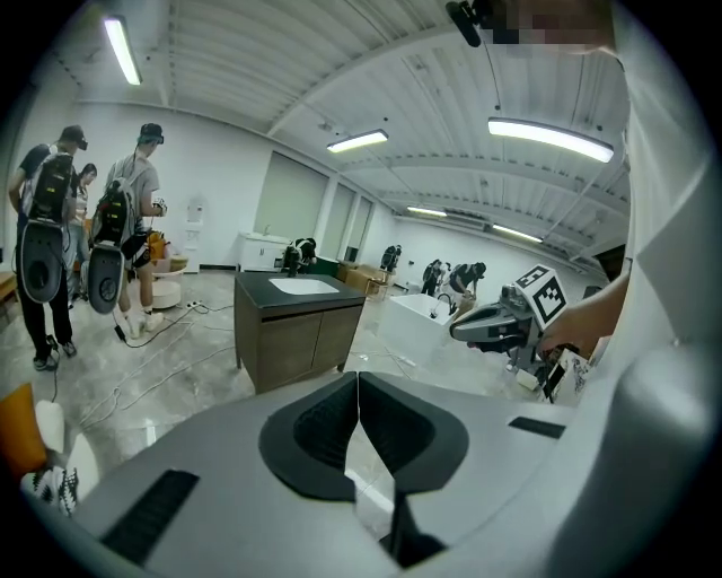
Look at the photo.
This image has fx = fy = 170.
Let me know the depth of point 439,224.
Answer:
Around 4.74 m
Note to self: check how much farther point 357,285 is from the camera than point 238,151.
Answer:
Around 1.88 m
depth from camera for point 222,253
Answer:
Around 2.72 m
Would you say point 270,301 or point 227,182 is farther from the camera?
Answer:
Point 227,182
Report the point-to-point distance between point 270,301 and point 222,253.
Answer:
Around 3.05 m
Please verify whether the lens is less than 1.7 m from point 246,257.
Answer:
No
